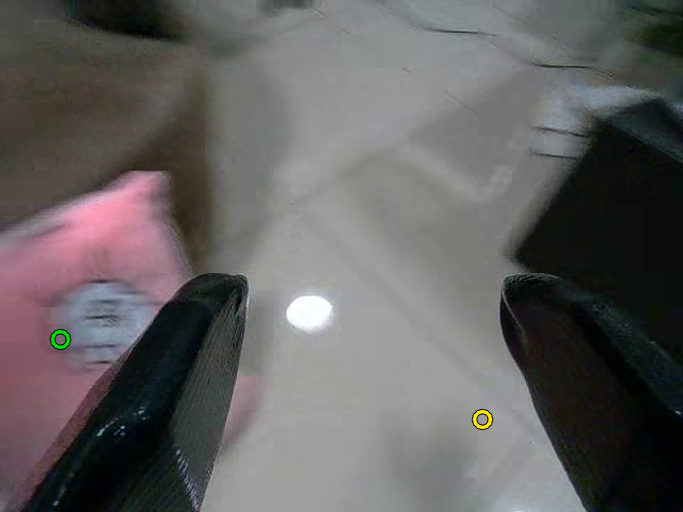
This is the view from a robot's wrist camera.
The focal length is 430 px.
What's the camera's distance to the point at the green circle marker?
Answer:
31.1cm
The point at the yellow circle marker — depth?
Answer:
60.7cm
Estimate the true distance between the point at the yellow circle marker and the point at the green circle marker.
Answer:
52.7cm
